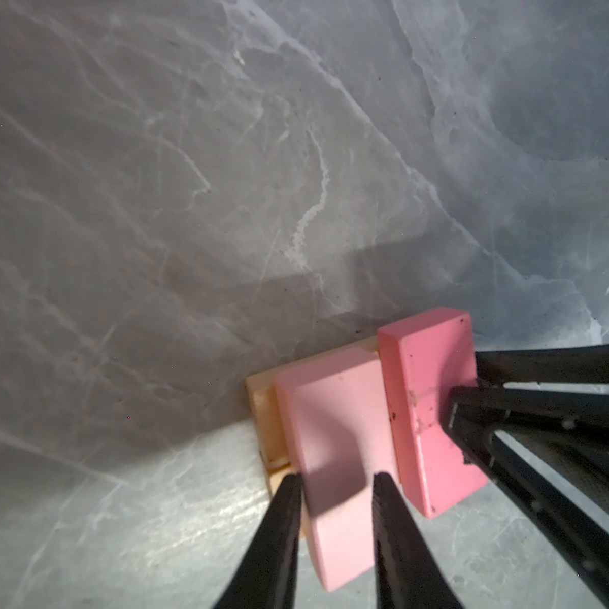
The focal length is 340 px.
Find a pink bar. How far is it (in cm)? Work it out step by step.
Location: (331, 392)
Opposite edges: (324, 357), (367, 569)
Apparent size = sqrt((367 - 324)**2 + (569 - 357)**2) = 216 px
True size ~ 6.2 cm
Distance from the camera = focal length * true size / apparent size = 340 * 6.2 / 216 = 9.8 cm
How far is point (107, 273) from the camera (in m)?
0.10
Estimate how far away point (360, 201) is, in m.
0.12
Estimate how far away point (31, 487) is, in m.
0.09
